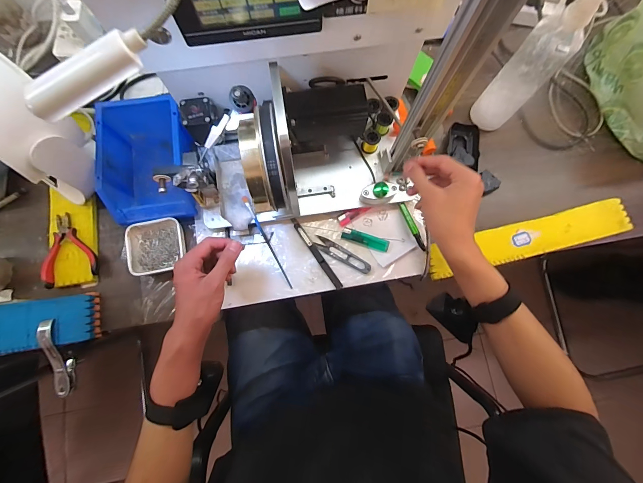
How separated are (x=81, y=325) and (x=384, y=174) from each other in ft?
1.73

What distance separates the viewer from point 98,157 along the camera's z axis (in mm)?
442

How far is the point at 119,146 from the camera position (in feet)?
1.60

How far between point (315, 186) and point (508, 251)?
33.3 centimetres

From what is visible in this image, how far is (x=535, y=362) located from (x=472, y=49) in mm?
338

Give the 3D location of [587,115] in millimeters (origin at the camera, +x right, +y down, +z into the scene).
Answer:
(481, -228, 538)

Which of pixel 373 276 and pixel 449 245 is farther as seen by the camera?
pixel 373 276

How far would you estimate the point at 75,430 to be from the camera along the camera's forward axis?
1.11 meters

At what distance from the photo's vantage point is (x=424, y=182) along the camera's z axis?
1.219ft

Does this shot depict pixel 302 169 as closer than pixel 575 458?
No

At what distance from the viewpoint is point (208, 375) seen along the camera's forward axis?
407 millimetres

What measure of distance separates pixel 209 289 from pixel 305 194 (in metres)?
0.22

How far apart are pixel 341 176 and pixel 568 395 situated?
407mm

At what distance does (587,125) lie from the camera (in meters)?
0.54

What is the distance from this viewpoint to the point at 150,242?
0.48 m

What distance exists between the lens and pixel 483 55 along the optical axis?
27.0cm

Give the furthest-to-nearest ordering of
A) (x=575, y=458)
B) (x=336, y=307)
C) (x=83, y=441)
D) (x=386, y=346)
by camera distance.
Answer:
(x=83, y=441), (x=336, y=307), (x=386, y=346), (x=575, y=458)

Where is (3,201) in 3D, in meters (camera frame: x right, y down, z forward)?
(-0.553, -0.069, 0.517)

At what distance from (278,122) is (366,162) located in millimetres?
233

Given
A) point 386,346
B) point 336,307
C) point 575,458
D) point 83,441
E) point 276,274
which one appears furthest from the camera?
point 83,441

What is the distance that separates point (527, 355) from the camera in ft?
1.13

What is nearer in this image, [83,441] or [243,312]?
[243,312]

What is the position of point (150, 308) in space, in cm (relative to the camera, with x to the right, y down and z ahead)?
(-27.3, 10.6, 47.4)
